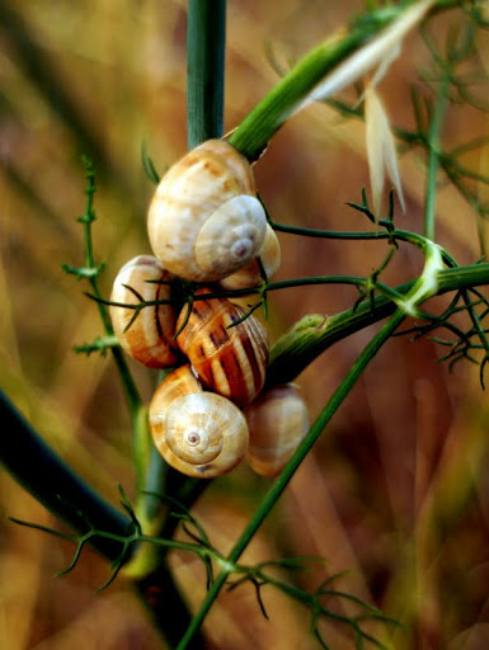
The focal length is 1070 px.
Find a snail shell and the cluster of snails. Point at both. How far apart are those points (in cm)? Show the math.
Snail shell: at (207, 213), depth ≈ 12.2 cm
Cluster of snails: at (212, 325), depth ≈ 13.1 cm
Gap across the image ≈ 1.3 cm
Depth gap = 13.1 − 12.2 = 0.9 cm
Distance = √(gap across the image² + depth gap²) = √(1.3² + 0.9²) = 1.6 cm
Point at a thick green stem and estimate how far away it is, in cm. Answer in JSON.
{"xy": [305, 83], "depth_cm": 11.0}
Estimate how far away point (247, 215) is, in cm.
12.1
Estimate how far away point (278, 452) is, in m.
0.145
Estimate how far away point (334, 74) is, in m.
0.108
